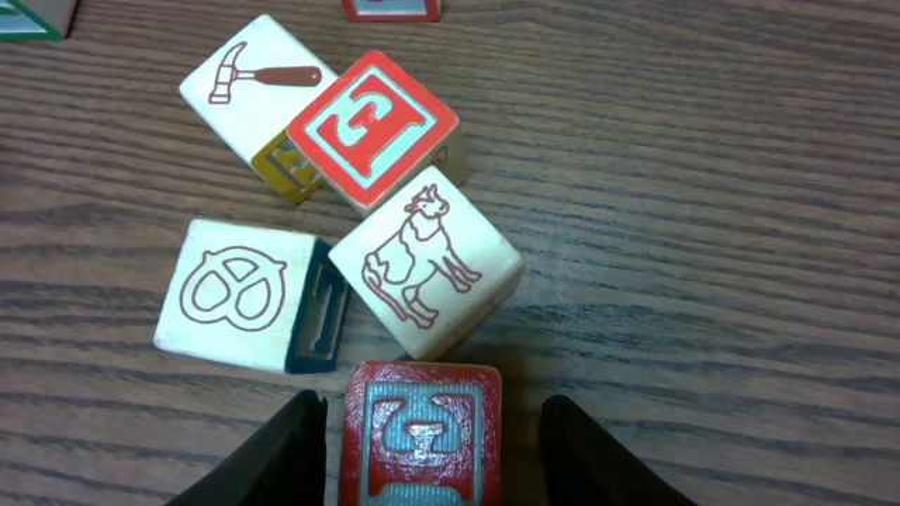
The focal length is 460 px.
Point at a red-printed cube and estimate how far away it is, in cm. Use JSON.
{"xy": [419, 449], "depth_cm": 8.4}
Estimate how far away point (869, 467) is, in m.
0.10
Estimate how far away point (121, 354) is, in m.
0.13
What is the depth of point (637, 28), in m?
0.14
